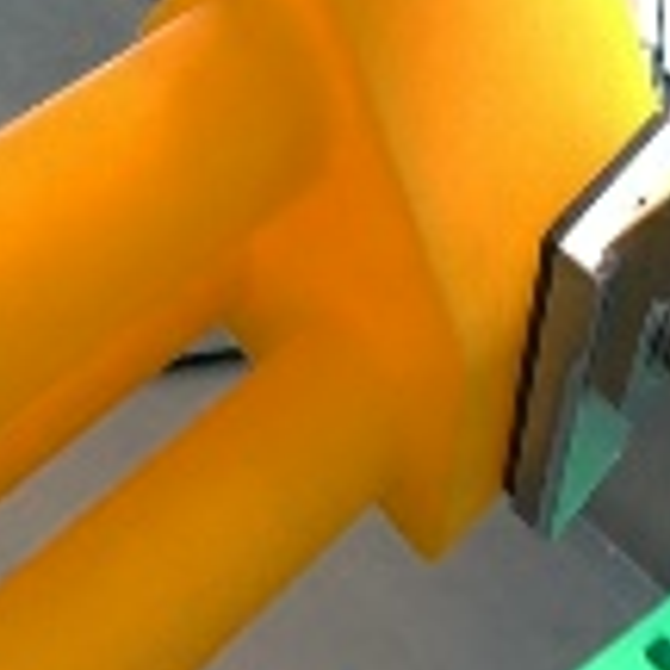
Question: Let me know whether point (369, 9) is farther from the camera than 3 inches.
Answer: Yes

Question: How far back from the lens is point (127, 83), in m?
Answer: Looks like 0.103 meters.

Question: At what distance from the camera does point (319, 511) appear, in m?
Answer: It's 0.115 meters away.

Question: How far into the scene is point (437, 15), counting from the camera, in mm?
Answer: 110 millimeters, roughly.

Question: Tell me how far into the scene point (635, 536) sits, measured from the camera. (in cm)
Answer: The depth is 57.0 centimeters.

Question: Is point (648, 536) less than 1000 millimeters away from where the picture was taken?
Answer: Yes

